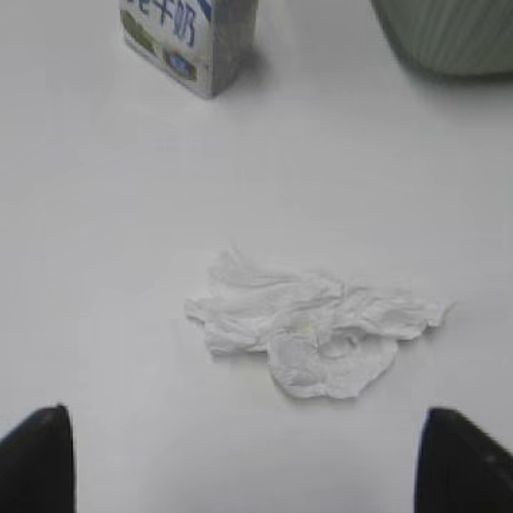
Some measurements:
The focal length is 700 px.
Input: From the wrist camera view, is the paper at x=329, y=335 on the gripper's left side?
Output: No.
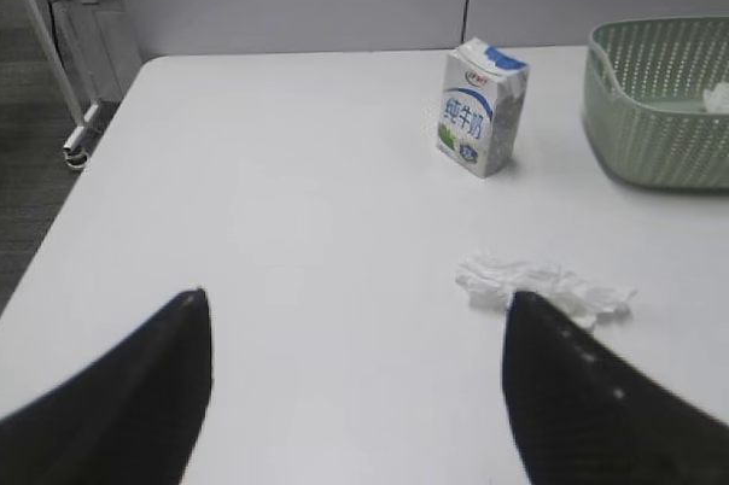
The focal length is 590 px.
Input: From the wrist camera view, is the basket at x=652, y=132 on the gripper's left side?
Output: No.
